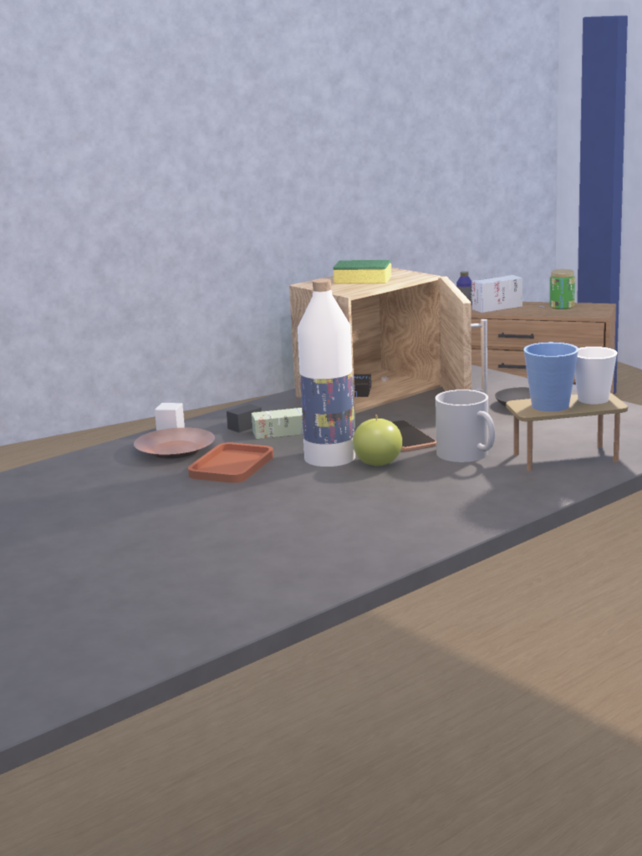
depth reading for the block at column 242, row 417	2.30 m
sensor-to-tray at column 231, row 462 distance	2.14 m
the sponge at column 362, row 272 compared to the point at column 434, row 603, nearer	the sponge at column 362, row 272
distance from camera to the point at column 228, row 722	2.88 m
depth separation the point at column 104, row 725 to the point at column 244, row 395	3.86 m
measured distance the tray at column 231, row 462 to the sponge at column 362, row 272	0.51 m
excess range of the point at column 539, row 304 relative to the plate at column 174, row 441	2.07 m
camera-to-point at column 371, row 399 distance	2.45 m
